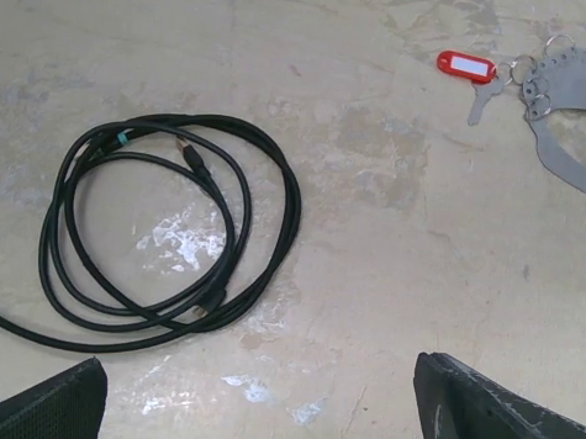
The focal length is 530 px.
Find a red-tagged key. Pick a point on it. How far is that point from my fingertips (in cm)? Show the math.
Where the fingertips would meet: at (268, 362), depth ≈ 14.8 cm
Red-tagged key: at (464, 65), depth ≈ 43.0 cm
Ahead = object depth - fingertip depth = 43.0 - 14.8 = 28.2 cm
Right of the fingertips ≈ 14.5 cm
Down from the fingertips ≈ -19.5 cm
Distance = √(ahead² + right² + down²) = √(28.2² + 14.5² + (-19.5)²) = 37.2 cm
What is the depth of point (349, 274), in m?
0.39
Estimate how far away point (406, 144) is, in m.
0.42
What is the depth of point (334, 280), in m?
0.39
